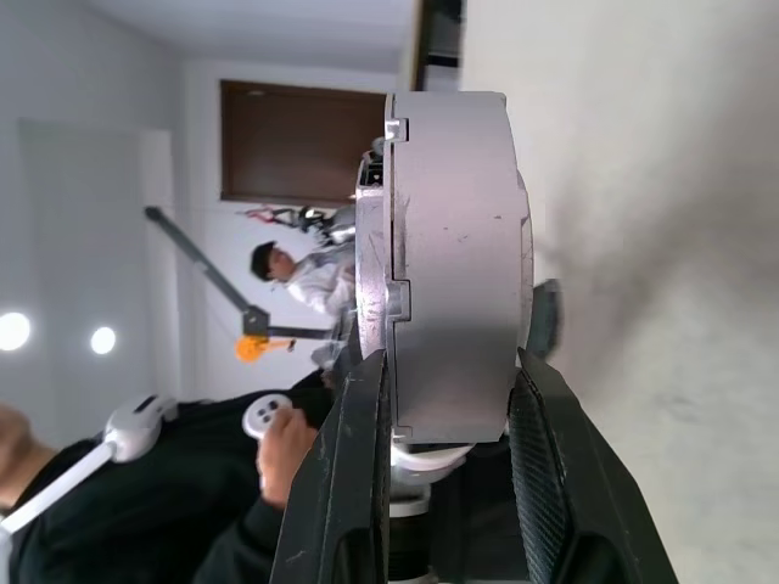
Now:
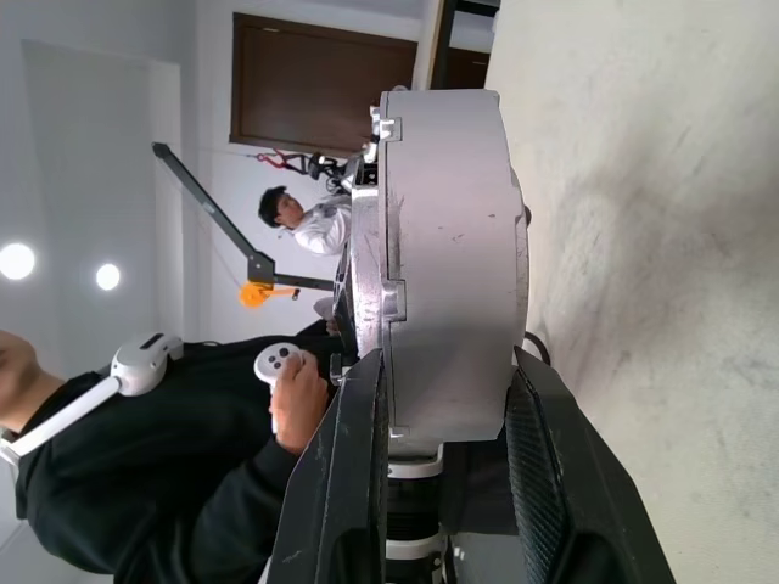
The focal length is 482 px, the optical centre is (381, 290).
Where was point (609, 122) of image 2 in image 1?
[547, 177]
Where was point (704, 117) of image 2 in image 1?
[617, 175]
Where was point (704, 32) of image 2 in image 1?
[609, 101]
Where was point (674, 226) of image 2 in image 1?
[605, 274]
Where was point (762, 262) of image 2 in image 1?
[672, 306]
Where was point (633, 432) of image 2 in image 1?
hidden
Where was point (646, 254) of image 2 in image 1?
[586, 300]
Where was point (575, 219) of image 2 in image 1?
hidden
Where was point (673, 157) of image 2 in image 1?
[598, 210]
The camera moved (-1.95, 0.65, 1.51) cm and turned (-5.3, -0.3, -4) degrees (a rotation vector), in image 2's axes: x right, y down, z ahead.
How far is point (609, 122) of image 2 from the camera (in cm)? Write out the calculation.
In image 1: (547, 177)
Lens distortion: small
Corrected for the turn = (547, 177) rotated by (5.3, 0.3, 4) degrees = (563, 141)
Shift in x = 563 - 609 = -46 px
Pixels from centre = 563 - 381 = 182 px
Depth = (focal length * move right - pixels from centre * move ahead) / shift = (482 * (-1.95) - 182 * 1.51) / (-46) = (-939.9 - 274.82) / (-46) = -1214.72 / (-46) = 26.4 cm
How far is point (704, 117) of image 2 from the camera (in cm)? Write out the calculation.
In image 1: (617, 175)
Lens distortion: small
Corrected for the turn = (617, 175) rotated by (5.3, 0.3, 4) degrees = (635, 144)
Shift in x = 635 - 704 = -69 px
Pixels from centre = 635 - 381 = 254 px
Depth = (focal length * move right - pixels from centre * move ahead) / shift = (482 * (-1.95) - 254 * 1.51) / (-69) = (-939.9 - 383.54) / (-69) = -1323.44 / (-69) = 19.2 cm
